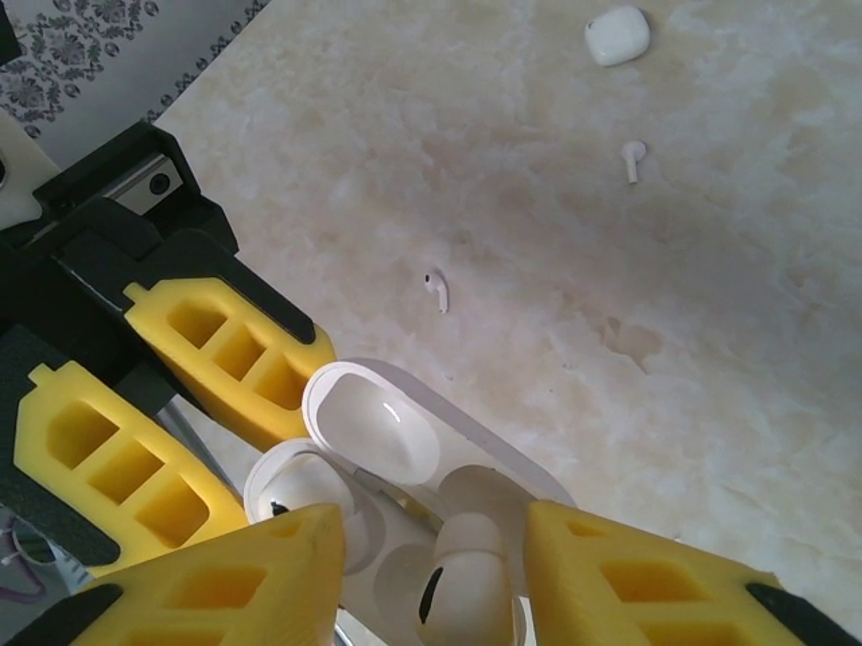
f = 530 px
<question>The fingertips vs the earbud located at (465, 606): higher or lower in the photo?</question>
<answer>higher</answer>
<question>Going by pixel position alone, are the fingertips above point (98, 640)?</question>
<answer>yes</answer>
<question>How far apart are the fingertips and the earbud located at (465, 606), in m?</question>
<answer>0.017</answer>
